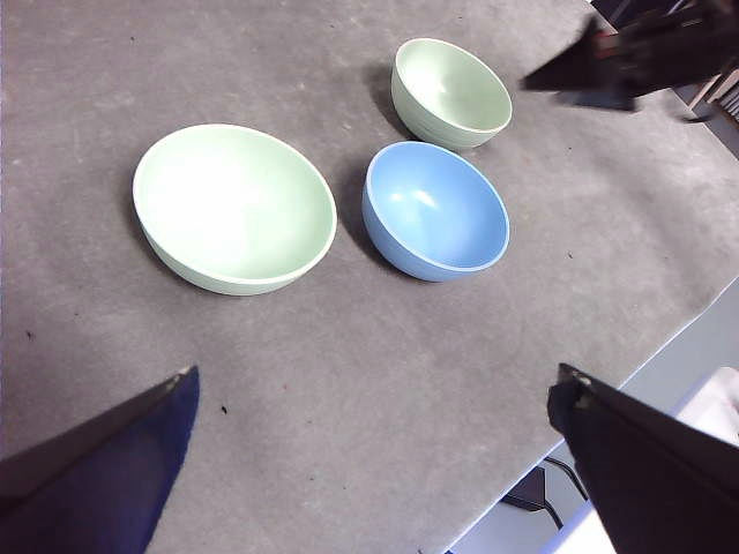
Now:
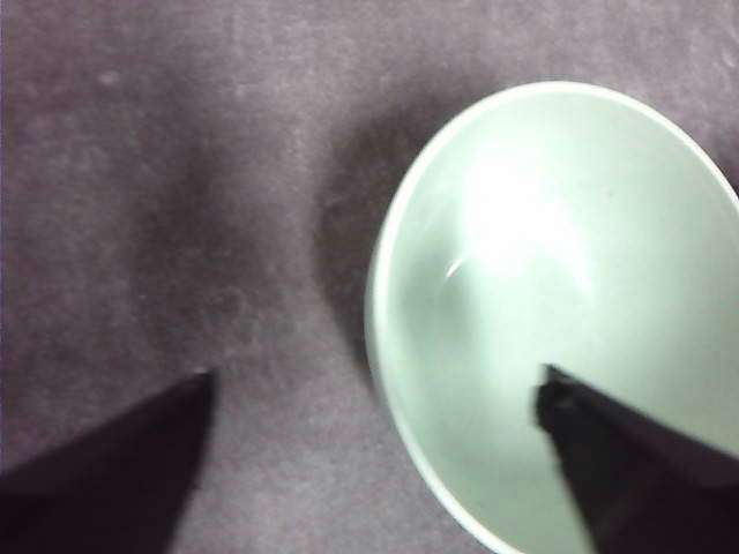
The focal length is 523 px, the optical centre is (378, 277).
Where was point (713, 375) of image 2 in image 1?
[318, 230]
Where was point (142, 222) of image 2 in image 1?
[35, 215]
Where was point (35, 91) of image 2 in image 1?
out of view
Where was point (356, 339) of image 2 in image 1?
[153, 255]
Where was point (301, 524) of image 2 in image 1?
[134, 330]
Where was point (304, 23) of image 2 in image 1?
[107, 132]
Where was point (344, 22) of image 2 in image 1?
[128, 130]
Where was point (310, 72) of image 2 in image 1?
[113, 150]
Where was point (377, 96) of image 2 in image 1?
hidden
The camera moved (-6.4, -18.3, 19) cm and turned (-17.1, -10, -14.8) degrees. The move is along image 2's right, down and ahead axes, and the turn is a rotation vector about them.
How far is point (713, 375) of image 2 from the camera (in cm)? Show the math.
Match in image 1: (318, 230)
Lens distortion: small
Corrected for the turn = (318, 230) rotated by (17.1, 10, 14.8) degrees = (445, 62)
Parallax in y = 62 − 375 = -313 px
Pixels from centre = 62 − 277 = -215 px
Depth = (focal length × move down − pixels from centre × move ahead) ÷ parallax = (523 × (-18.3) − (-215) × 19) ÷ (-313) = (-9570.9 − (-4085)) ÷ (-313) = -5485.9 ÷ (-313) = 17.5 cm
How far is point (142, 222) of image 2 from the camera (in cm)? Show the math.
Match in image 1: (35, 215)
Lens distortion: small
Corrected for the turn = (35, 215) rotated by (17.1, 10, 14.8) degrees = (172, -17)
Parallax in y = -17 − 222 = -239 px
Pixels from centre = -17 − 277 = -294 px
Depth = (focal length × move down − pixels from centre × move ahead) ÷ parallax = (523 × (-18.3) − (-294) × 19) ÷ (-239) = (-9570.9 − (-5586)) ÷ (-239) = -3984.9 ÷ (-239) = 16.7 cm
